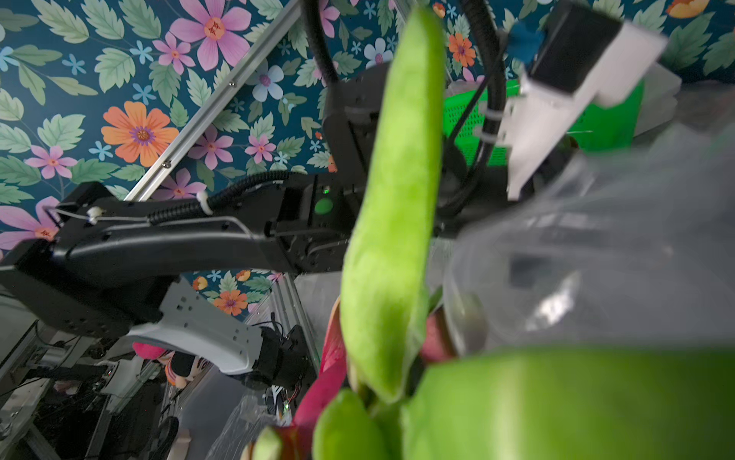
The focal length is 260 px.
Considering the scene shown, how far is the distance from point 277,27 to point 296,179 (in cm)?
50.0

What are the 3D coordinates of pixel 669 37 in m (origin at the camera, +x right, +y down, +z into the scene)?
(0.408, -0.246, 0.360)

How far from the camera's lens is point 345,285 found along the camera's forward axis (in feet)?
0.21

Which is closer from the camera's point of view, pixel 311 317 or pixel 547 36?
pixel 547 36

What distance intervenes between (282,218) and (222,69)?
52.4 centimetres

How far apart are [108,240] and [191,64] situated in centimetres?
48.4

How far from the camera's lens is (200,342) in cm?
36.2

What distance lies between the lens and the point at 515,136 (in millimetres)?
154

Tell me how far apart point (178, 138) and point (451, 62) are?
2.290 feet

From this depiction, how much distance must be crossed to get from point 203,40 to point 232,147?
20.0 centimetres

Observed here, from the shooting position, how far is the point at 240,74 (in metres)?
0.54

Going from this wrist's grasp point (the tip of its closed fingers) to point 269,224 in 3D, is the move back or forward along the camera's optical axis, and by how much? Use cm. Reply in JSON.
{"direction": "forward", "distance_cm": 10.3}

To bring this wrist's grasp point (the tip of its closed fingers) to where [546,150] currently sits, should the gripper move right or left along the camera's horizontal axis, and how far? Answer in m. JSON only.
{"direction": "right", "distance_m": 0.093}

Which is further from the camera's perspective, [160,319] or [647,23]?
[647,23]

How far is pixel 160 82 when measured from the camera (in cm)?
50.6

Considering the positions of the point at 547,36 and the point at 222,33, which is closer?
the point at 547,36

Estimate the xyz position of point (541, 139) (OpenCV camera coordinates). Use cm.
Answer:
(9.0, -4.4, 14.4)

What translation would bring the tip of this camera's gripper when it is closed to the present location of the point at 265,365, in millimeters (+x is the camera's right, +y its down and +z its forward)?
(-207, 188, 368)

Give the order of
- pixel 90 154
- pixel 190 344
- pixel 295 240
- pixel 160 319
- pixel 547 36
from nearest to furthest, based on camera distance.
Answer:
pixel 547 36, pixel 295 240, pixel 160 319, pixel 190 344, pixel 90 154

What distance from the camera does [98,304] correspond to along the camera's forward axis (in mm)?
225

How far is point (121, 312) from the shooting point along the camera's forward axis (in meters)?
0.25

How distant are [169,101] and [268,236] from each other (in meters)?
0.54

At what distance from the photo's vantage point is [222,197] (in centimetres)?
20.6

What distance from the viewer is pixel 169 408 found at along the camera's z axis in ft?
2.63

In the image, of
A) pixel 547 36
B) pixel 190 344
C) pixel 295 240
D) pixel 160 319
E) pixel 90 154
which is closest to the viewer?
pixel 547 36

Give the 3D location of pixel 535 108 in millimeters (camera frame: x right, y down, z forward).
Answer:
(83, -57, 137)

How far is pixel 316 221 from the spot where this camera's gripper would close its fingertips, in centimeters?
12.4
